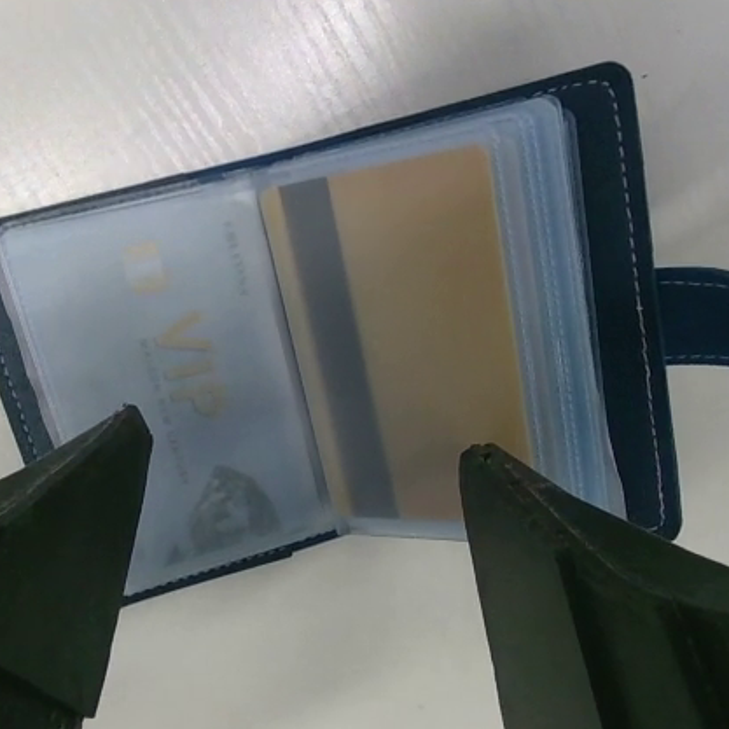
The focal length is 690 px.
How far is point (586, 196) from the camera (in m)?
0.132
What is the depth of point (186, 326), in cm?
16.6
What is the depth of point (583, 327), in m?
0.138
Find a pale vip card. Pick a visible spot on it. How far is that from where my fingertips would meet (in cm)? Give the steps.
Where the fingertips would meet: pixel (298, 460), depth ≈ 14.9 cm
Pale vip card: pixel (145, 305), depth ≈ 16.5 cm
Ahead = object depth - fingertip depth = 16.5 - 14.9 = 1.6 cm
Right of the fingertips ≈ -3.7 cm
Down from the fingertips ≈ -3.5 cm
Distance = √(ahead² + right² + down²) = √(1.6² + (-3.7)² + (-3.5)²) = 5.3 cm
